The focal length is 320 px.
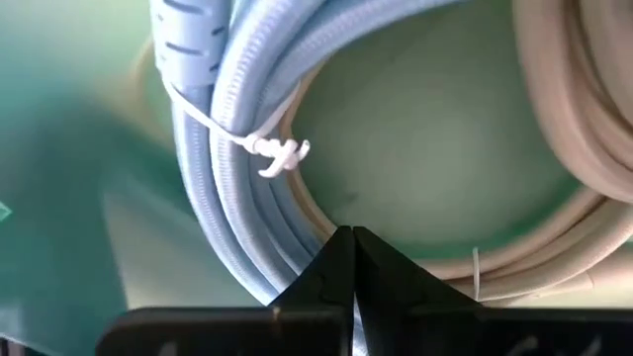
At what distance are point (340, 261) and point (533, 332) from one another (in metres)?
0.046

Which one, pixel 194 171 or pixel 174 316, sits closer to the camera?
pixel 174 316

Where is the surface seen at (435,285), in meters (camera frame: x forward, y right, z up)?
(0.066, 0.024, -0.021)

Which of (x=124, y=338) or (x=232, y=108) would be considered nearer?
(x=124, y=338)

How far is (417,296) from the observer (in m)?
0.061

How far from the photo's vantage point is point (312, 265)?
0.247 feet

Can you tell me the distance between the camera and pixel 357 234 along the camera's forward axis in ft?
0.319

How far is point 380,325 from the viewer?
2.84 inches

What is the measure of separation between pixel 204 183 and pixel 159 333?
7.0 cm

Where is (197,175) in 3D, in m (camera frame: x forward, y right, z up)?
(0.099, -0.038, 0.002)

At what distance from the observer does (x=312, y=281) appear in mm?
67

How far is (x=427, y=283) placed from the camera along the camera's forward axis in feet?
0.217

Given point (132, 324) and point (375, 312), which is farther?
point (375, 312)

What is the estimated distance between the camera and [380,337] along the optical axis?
73 mm

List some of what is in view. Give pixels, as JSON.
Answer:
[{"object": "white tie", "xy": [277, 153]}, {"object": "blue coil", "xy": [296, 246]}]

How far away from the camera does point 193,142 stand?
95 mm

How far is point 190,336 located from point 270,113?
6.8 cm

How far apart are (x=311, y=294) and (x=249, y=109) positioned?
0.052 metres
